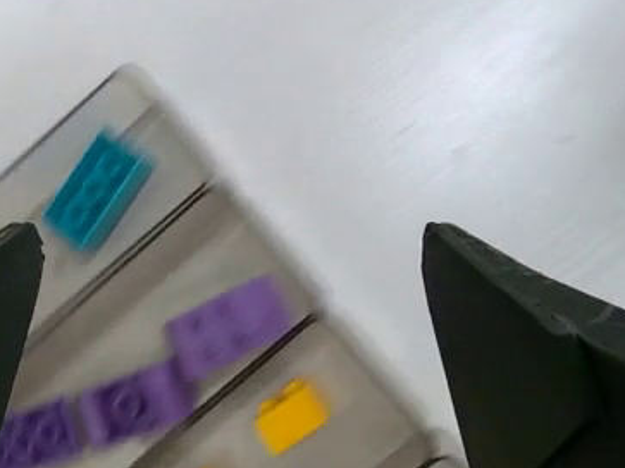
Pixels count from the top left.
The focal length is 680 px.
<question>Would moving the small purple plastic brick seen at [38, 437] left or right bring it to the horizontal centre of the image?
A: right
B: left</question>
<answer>A</answer>
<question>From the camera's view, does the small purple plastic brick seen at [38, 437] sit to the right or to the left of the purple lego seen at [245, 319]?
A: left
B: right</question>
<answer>A</answer>
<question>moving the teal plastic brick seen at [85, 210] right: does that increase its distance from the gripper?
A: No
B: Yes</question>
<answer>A</answer>
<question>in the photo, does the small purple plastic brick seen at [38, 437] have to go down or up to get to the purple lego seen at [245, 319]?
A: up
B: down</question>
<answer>A</answer>
